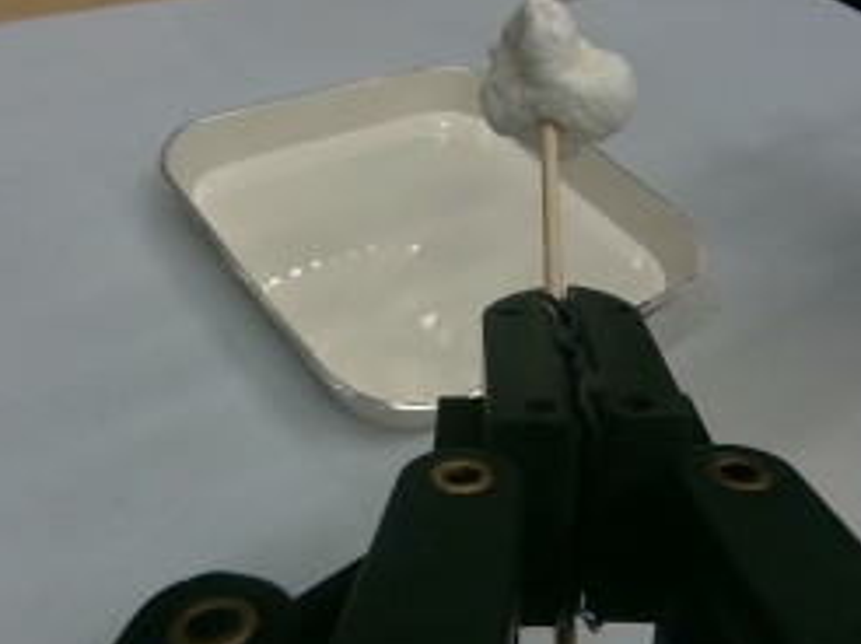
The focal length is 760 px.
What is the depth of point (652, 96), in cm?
37.8
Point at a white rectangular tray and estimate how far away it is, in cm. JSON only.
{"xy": [362, 197], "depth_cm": 28.1}
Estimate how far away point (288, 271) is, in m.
0.249
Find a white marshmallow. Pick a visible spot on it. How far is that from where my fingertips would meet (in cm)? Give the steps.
Where the fingertips would meet: pixel (547, 380), depth ≈ 11.4 cm
White marshmallow: pixel (558, 82), depth ≈ 9.6 cm
Ahead = object depth - fingertip depth = 9.6 - 11.4 = -1.8 cm
Right of the fingertips ≈ 0.0 cm
Down from the fingertips ≈ -3.9 cm
Total distance = √(ahead² + right² + down²) = √((-1.8)² + 0.0² + (-3.9)²) = 4.3 cm
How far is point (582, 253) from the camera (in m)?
0.281
